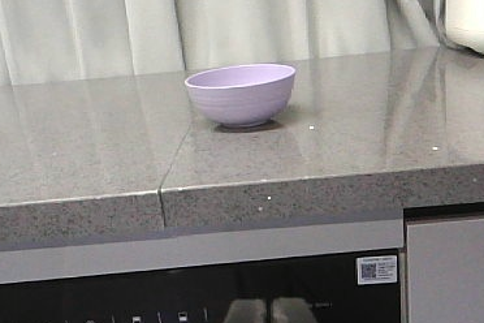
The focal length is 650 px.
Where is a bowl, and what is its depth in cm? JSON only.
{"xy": [242, 95], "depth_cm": 72.0}
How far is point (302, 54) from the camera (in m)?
1.189
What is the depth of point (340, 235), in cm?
62.5
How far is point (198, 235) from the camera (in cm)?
62.0
